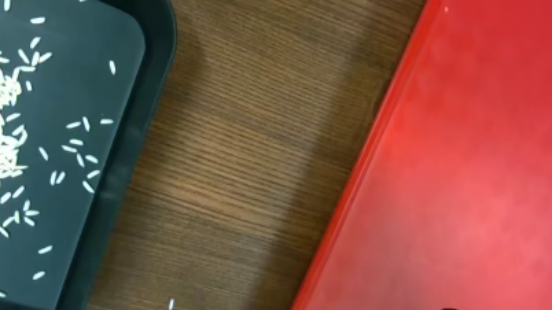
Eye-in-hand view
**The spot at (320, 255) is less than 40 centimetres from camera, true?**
Yes

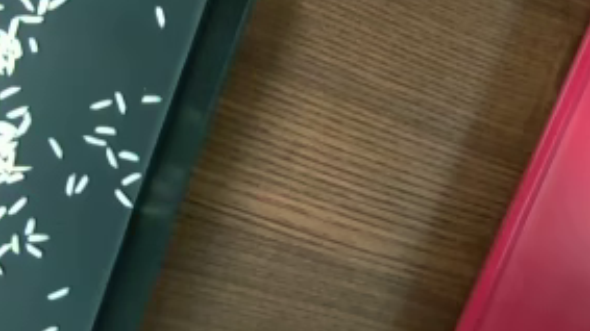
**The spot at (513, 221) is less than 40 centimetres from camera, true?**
Yes

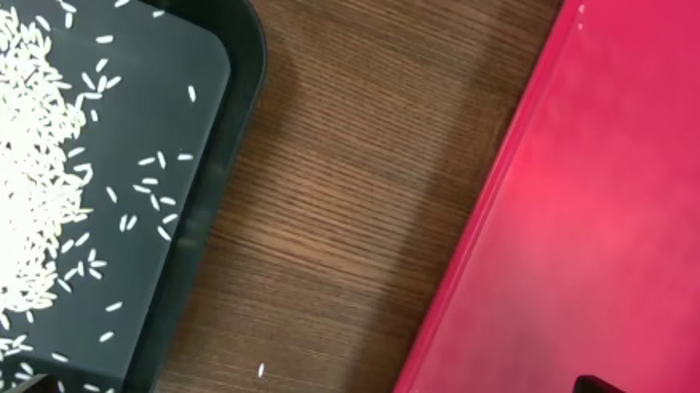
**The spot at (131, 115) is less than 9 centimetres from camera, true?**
No

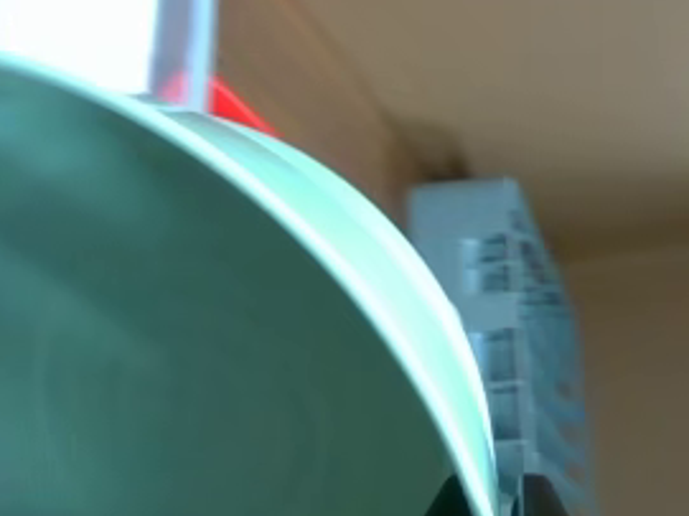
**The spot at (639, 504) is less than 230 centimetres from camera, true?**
Yes

